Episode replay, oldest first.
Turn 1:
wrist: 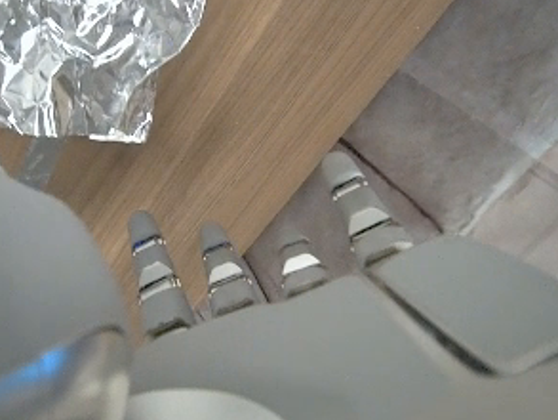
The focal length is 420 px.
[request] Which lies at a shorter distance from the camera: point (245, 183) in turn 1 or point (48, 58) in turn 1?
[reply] point (48, 58) in turn 1
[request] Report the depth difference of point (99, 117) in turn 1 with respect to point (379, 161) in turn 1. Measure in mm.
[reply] -217
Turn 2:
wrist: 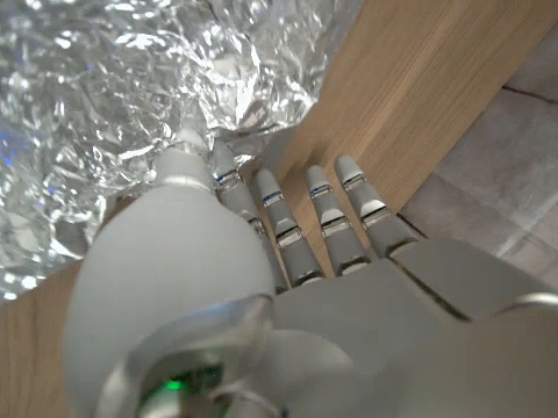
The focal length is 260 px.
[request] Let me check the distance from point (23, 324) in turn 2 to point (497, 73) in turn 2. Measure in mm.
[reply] 460
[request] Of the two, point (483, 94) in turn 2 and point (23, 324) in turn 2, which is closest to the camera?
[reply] point (23, 324) in turn 2
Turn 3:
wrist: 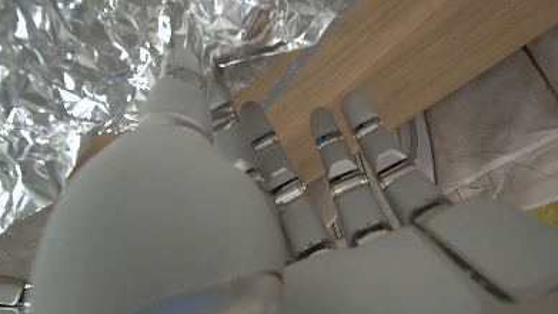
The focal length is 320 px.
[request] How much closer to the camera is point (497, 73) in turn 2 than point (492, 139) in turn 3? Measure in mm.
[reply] 168
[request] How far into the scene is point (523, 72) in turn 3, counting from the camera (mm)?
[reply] 429
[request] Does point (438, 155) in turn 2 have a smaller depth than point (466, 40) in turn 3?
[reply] Yep.
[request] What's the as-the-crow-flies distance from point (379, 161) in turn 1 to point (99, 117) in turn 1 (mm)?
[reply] 272
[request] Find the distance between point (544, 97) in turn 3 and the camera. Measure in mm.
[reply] 402
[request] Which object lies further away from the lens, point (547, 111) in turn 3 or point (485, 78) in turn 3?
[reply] point (485, 78) in turn 3
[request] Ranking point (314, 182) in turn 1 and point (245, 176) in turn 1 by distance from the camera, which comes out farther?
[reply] point (314, 182) in turn 1
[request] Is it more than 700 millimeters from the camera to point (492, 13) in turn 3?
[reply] Nope.
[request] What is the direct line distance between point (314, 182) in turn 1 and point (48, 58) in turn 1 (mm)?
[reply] 300
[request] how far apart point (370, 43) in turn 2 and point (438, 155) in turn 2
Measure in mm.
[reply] 220
